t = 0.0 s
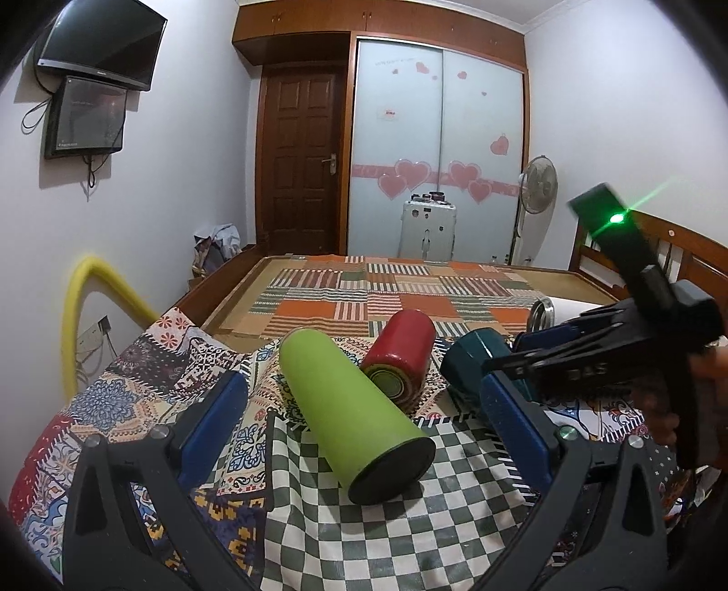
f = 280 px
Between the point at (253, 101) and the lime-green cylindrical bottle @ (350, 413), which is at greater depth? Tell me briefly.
The point at (253, 101), by depth.
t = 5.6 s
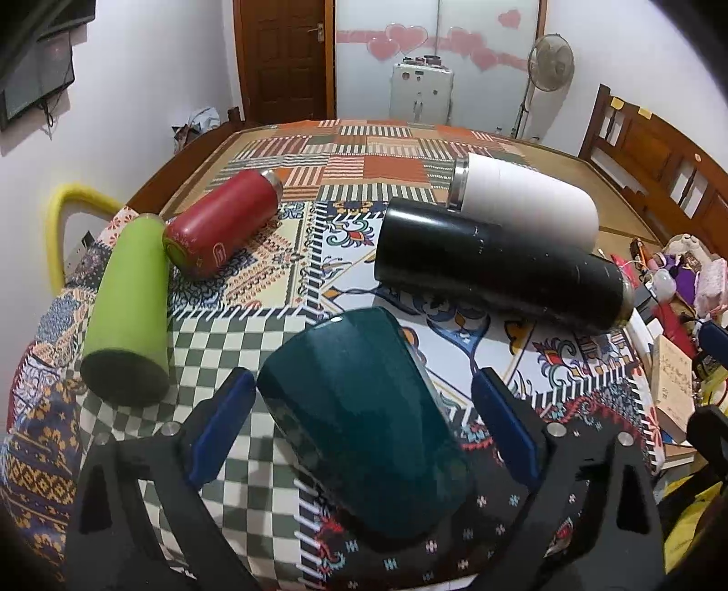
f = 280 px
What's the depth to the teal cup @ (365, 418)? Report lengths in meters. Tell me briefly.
I'd say 0.09m.
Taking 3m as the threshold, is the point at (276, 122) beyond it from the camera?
Nope
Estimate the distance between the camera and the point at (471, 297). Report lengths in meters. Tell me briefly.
Depth: 0.18m.
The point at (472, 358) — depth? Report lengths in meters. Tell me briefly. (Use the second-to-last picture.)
0.23m or so.
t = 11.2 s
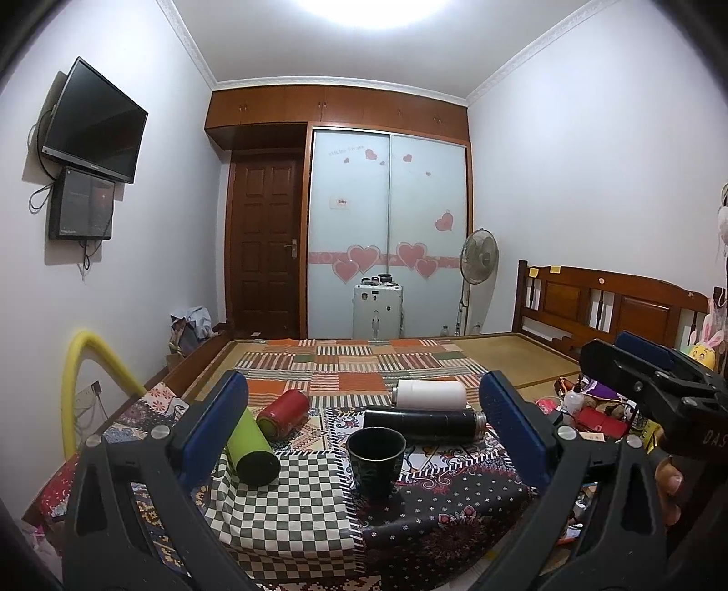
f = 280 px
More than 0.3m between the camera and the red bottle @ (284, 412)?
Yep
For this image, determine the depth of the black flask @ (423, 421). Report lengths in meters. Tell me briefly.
Estimated at 0.42m.
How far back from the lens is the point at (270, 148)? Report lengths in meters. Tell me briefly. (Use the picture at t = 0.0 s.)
It's roughly 2.41m from the lens.
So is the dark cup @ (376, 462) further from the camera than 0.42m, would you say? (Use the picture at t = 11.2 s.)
Nope
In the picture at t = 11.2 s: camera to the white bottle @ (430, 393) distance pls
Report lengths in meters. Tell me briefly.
Around 0.48m.
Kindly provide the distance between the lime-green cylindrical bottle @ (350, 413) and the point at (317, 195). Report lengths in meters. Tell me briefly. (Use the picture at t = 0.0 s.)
Looks like 2.71m.
